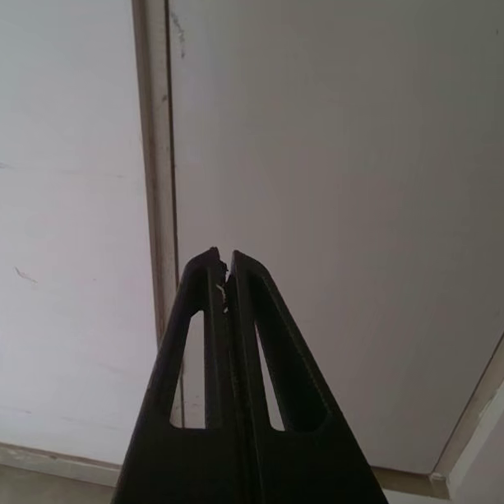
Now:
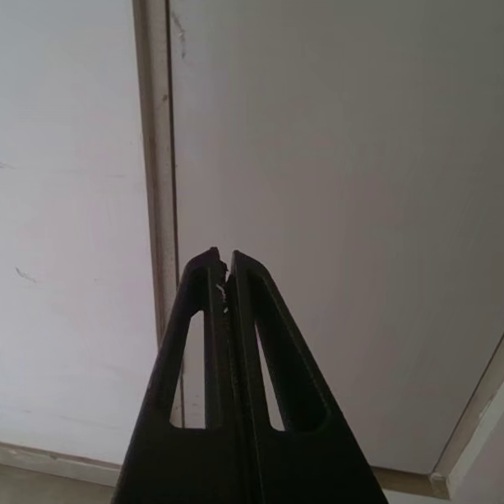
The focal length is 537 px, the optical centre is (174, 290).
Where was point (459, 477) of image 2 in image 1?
[459, 477]
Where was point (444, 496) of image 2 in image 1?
[444, 496]
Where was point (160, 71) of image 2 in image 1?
[159, 71]
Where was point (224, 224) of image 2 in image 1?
[222, 222]
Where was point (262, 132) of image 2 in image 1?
[261, 132]
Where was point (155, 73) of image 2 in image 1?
[154, 73]
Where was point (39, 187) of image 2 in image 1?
[38, 187]
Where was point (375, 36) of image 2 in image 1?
[374, 36]
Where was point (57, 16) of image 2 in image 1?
[56, 16]
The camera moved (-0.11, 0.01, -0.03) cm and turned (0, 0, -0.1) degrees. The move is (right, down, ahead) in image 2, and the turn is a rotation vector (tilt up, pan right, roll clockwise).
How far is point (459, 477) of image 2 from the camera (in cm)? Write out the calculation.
In image 1: (459, 477)
Lens distortion: small
With the camera's turn undone = (459, 477) rotated by (0, 0, 0.1) degrees = (459, 477)
Disparity in x = 459 − 459 = 0 px, too small to triangulate
Depth by eye ≈ 97.1 cm
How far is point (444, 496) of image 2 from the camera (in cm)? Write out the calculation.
In image 1: (444, 496)
Lens distortion: small
With the camera's turn undone = (444, 496) rotated by (0, 0, 0.1) degrees = (444, 496)
Disparity in x = 444 − 444 = 0 px, too small to triangulate
Depth by eye ≈ 101.1 cm
